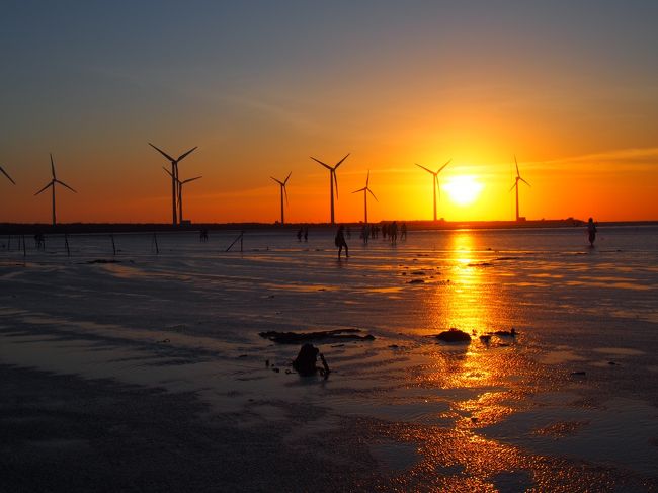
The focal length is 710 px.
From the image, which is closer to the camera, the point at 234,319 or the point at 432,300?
the point at 234,319

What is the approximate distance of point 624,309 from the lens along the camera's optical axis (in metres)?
16.9

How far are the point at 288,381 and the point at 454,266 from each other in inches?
1081

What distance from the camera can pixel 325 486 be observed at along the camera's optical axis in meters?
5.70

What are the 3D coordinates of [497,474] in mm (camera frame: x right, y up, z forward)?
(1390, -1878, 5887)

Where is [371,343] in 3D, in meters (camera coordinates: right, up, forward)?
(0.73, -1.70, 12.45)

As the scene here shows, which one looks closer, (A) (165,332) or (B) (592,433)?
(B) (592,433)

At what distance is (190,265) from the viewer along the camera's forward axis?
129 feet

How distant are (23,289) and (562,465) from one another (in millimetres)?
22776

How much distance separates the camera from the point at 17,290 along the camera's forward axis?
80.6ft

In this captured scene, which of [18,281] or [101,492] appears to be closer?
[101,492]

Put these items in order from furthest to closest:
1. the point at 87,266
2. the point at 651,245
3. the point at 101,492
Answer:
the point at 651,245 → the point at 87,266 → the point at 101,492

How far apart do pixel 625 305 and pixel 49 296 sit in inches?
658

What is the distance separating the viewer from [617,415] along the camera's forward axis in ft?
24.9

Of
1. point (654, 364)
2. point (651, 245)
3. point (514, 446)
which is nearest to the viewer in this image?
point (514, 446)

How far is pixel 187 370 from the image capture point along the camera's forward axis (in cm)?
1036

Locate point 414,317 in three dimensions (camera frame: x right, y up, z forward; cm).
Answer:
(192, -159, 1598)

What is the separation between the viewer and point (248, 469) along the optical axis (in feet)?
20.0

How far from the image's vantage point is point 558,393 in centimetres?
859

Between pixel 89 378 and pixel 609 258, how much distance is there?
37.3m

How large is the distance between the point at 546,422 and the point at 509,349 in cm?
432

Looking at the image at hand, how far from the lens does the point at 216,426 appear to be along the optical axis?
292 inches

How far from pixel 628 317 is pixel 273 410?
1020 centimetres
